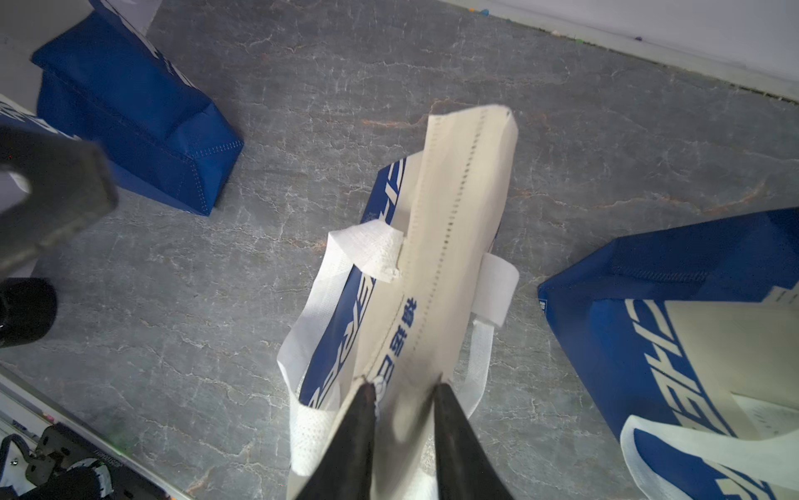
can u tell if the bag at (672, 315) is left or right of gripper
right
From this vantage point, how far off is the bag at (672, 315) in m? Digits only.
0.159
